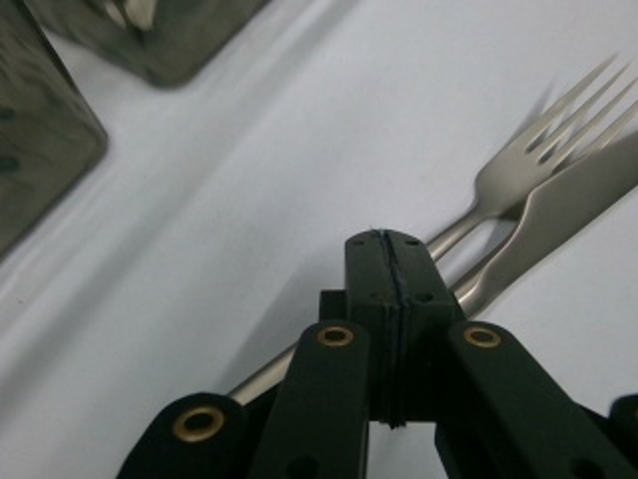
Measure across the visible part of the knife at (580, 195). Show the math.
Physical span ≈ 1.8 cm
Endpoints: (561, 172), (596, 215)
Span in pixels = √((596 - 561)² + (215 - 172)²) = 55 px
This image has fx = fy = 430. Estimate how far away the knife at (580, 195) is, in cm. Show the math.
Depth = focal length × physical span / span in pixels = 430 × 1.8 / 55 = 14.1 cm
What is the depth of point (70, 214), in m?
0.131
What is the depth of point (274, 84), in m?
0.157
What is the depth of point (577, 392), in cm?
11.8
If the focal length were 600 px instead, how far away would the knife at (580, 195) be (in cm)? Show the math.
Depth = focal length × physical span / span in pixels = 600 × 1.8 / 55 = 19.6 cm
